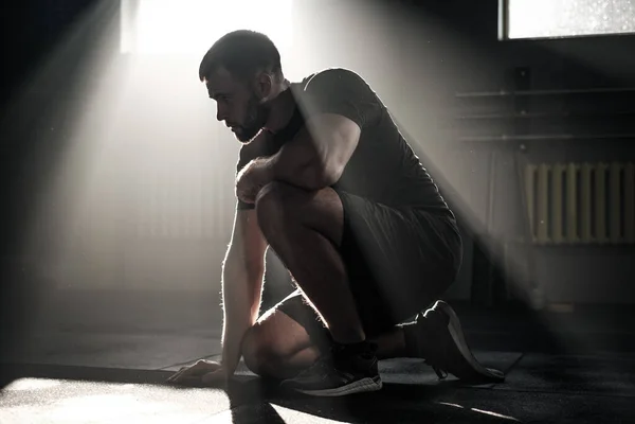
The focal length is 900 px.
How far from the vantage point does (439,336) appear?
1.91m

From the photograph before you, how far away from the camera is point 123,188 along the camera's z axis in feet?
16.4

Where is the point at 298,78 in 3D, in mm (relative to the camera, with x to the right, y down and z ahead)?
(-97, -697, 4707)

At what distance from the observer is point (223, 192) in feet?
15.9

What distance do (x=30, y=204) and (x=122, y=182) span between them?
53 centimetres

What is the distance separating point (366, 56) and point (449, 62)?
42 cm

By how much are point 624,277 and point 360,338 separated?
2.87m

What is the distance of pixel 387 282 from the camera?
182cm

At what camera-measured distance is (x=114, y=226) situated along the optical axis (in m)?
5.00

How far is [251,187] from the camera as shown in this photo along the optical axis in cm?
177

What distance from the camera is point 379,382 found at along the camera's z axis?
1.79 m

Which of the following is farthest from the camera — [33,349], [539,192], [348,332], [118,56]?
[118,56]

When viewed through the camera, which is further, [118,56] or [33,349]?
[118,56]

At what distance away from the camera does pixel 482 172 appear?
438cm

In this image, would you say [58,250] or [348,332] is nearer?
[348,332]

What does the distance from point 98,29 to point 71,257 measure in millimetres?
1296

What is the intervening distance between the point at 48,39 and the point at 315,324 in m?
3.82

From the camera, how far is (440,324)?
191 cm

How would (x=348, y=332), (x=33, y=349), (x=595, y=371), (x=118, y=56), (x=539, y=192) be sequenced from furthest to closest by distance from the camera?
1. (x=118, y=56)
2. (x=539, y=192)
3. (x=33, y=349)
4. (x=595, y=371)
5. (x=348, y=332)

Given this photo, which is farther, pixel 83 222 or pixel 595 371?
pixel 83 222

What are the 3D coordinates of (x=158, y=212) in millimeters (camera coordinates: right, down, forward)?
(-878, 3, 4945)

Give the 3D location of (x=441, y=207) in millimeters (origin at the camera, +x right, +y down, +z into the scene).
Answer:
(264, -10, 1902)
